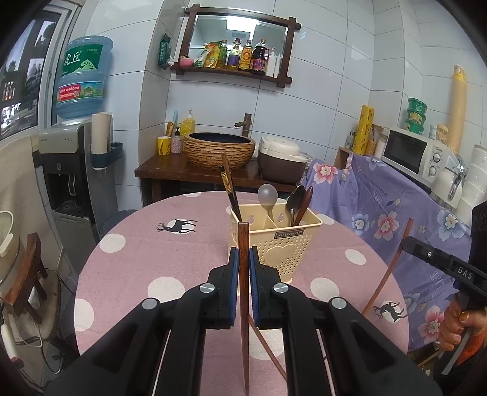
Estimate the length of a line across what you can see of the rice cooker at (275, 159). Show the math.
Real size ≈ 22.8 cm
Opposite edges: (257, 156), (306, 164)
Apparent size = sqrt((306 - 257)^2 + (164 - 156)^2) = 50 px
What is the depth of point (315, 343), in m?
0.05
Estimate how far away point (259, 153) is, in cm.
83.9
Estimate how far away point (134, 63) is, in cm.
56.6
